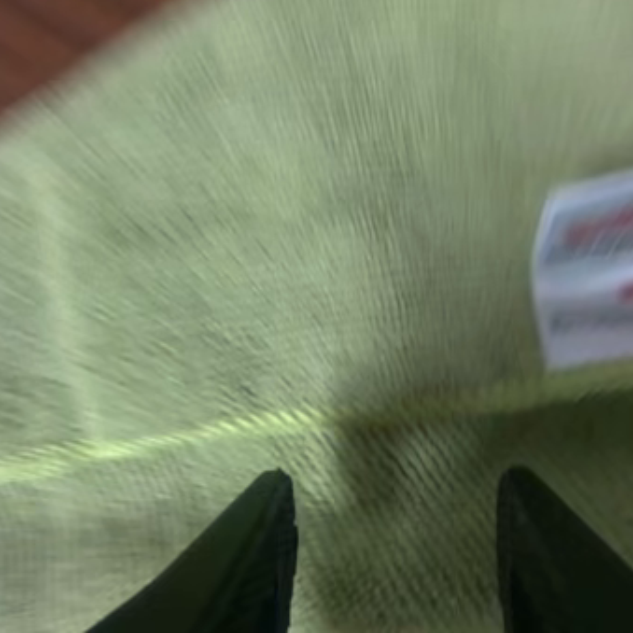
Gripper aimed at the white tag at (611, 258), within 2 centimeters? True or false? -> false
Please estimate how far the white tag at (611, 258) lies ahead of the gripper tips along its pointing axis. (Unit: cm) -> roughly 4.5 centimeters
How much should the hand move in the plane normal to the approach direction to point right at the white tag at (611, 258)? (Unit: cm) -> right: 4.6 centimeters, up: 2.6 centimeters
